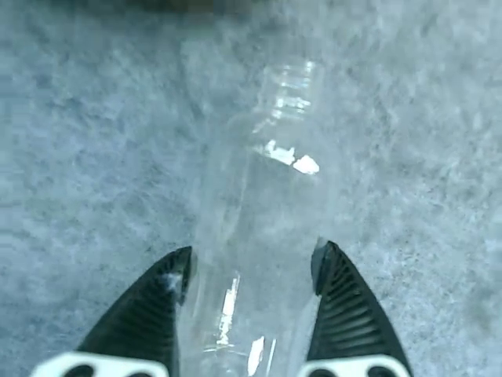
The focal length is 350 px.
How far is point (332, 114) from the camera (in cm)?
13.5
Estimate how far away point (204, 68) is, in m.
0.128
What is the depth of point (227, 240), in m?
0.134
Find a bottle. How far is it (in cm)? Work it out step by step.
Position in the image: (249, 292)
Opposite edges: (202, 211), (318, 230)
Apparent size = √((318 - 202)² + (230 - 211)²) = 118 px
Physical size ≈ 4.6 cm
Depth = focal length · physical size / apparent size = 350 · 4.6 / 118 = 13.6 cm
